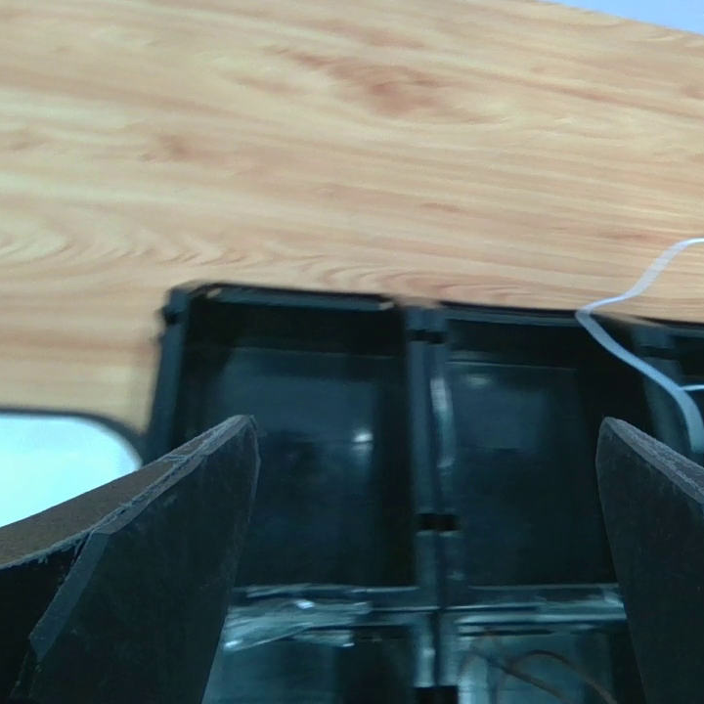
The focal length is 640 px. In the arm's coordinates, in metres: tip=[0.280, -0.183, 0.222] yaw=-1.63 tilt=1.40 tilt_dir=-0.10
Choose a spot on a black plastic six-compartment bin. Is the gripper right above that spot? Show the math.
Black plastic six-compartment bin: at (427, 404)
Where the gripper would land: (340, 587)
Offset right in the image ~ 0.025 m
Offset up in the image ~ 0.067 m
Image right, in the arm's axes = (cos(yaw), sin(yaw)) = (cos(-1.63), sin(-1.63)) = (-0.059, -0.998)
Image up, in the arm's axes = (-sin(yaw), cos(yaw)) = (0.998, -0.059)
Move = offset right * image right + offset up * image up = 0.025 * (-0.059, -0.998) + 0.067 * (0.998, -0.059) = (0.065, -0.029) m
Goal = tip + move = (0.280, -0.183) + (0.065, -0.029) = (0.345, -0.212) m
Distance to move = sqrt(0.065**2 + (-0.029)**2) = 0.071 m
Lined up (within 0.02 m)? 0.071 >= 0.02, so no
